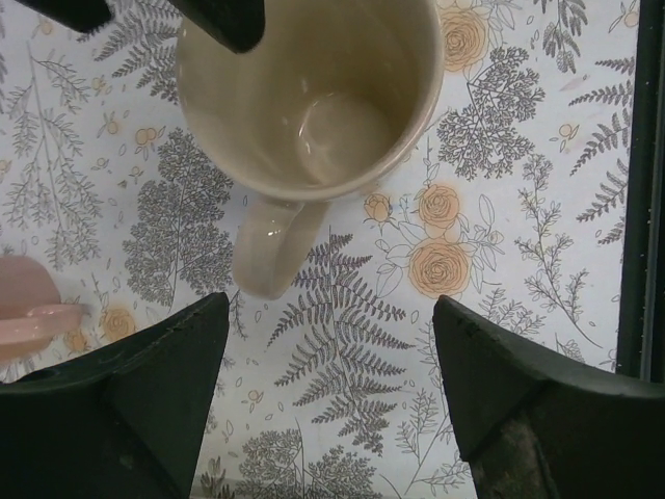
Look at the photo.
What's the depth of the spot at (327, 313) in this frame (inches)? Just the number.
11.1
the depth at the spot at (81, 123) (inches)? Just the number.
11.6
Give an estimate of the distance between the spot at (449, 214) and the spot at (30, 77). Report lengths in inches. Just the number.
12.6
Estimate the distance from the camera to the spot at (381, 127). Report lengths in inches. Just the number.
10.0
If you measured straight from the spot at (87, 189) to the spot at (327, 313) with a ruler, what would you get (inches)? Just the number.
7.9
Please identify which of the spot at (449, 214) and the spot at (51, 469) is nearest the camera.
spot at (51, 469)
